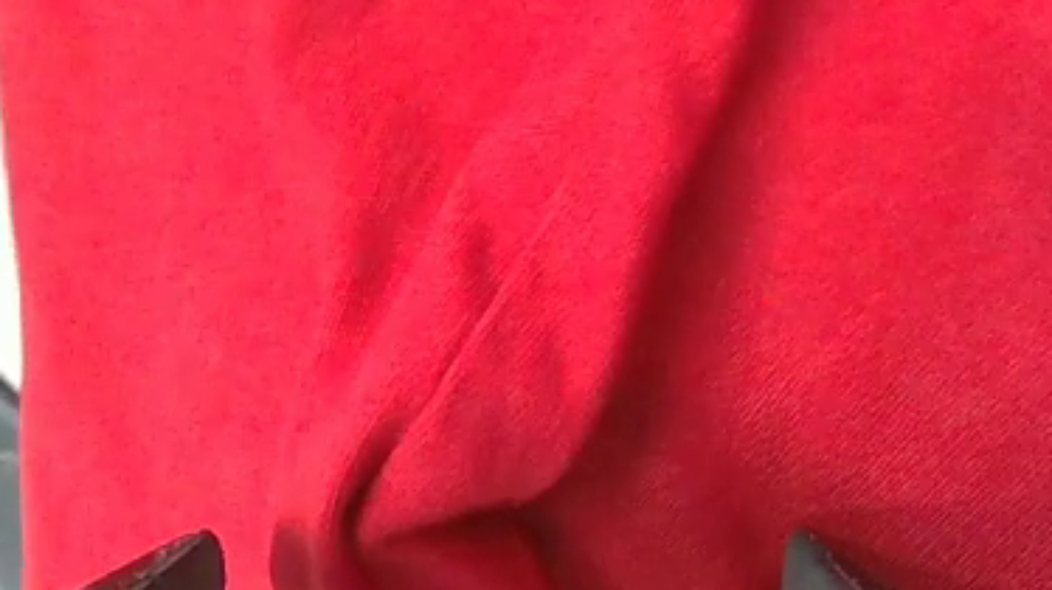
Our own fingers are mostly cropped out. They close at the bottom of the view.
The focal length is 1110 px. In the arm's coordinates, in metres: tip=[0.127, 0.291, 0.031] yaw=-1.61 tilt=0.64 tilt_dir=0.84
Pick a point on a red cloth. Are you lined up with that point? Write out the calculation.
Red cloth: pixel (580, 178)
Where the gripper would land if lowered straight down: (533, 531)
Gap right in the image ≈ 0.006 m
Gap up in the image ≈ 0.050 m
Image right, in the arm's axes = (cos(yaw), sin(yaw)) = (cos(-1.61), sin(-1.61)) = (-0.039, -0.999)
Image up, in the arm's axes = (-sin(yaw), cos(yaw)) = (0.999, -0.039)
Move = gap right × image right + gap up × image up = 0.006 × (-0.039, -0.999) + 0.050 × (0.999, -0.039) = (0.050, -0.008) m
New position = tip + move = (0.127, 0.291) + (0.050, -0.008) = (0.177, 0.283) m
Distance to move = √(0.050² + (-0.008)²) = 0.051 m
Lined up (within 0.02 m)? 0.051 ≥ 0.02, so no
